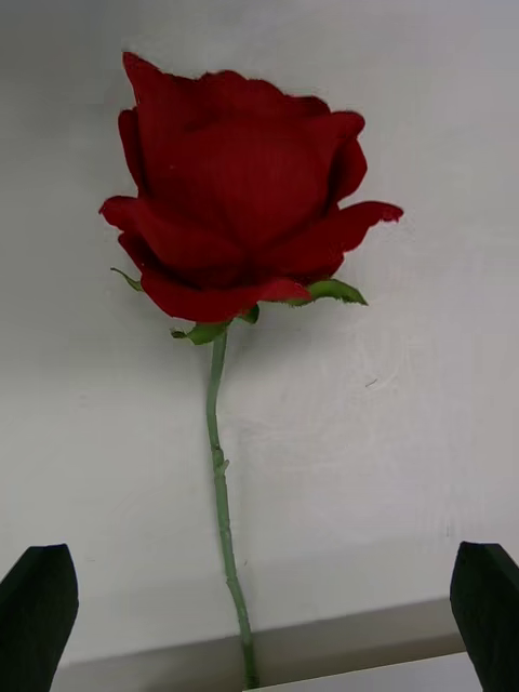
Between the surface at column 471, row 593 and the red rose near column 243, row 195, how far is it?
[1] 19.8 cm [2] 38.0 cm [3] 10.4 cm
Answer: 3
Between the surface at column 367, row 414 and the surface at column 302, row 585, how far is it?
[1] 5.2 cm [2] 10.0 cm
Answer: 2
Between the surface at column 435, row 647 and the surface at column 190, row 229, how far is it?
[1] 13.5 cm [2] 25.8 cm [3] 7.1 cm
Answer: 2
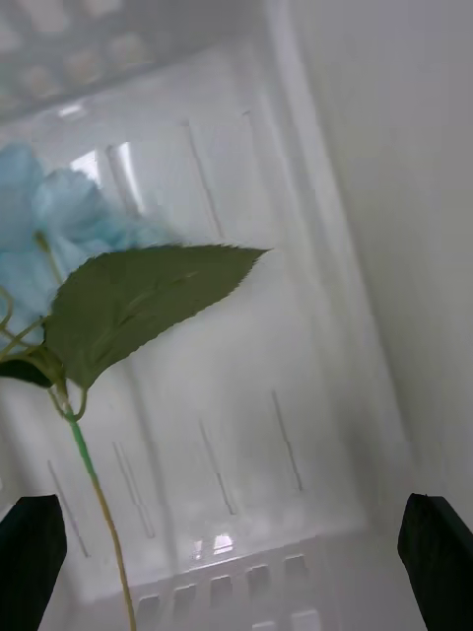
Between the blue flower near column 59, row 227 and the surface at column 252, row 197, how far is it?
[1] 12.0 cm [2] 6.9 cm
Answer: 1
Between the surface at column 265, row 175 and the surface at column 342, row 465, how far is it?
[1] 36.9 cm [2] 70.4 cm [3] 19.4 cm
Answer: 3
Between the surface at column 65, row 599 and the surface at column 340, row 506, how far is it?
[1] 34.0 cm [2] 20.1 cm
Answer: 2
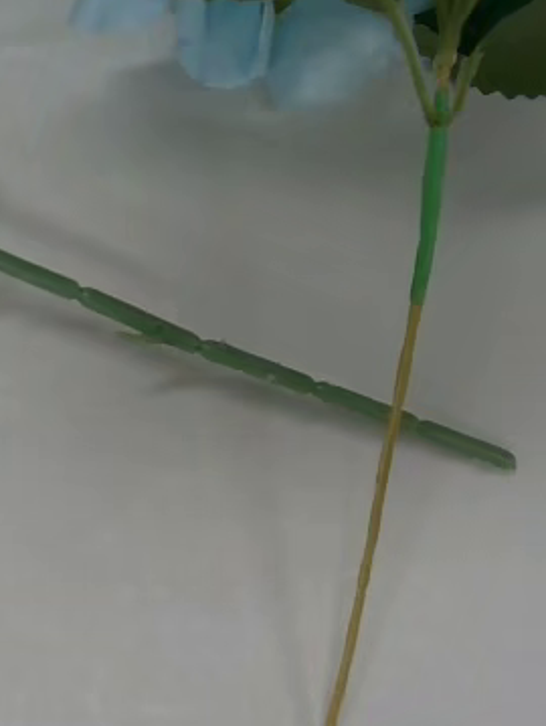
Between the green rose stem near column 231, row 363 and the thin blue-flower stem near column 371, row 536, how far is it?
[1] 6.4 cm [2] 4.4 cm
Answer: 1
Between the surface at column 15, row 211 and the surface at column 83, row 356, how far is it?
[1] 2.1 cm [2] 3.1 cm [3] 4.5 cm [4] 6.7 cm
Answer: 3
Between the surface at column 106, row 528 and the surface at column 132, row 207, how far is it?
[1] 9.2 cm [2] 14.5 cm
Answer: 1
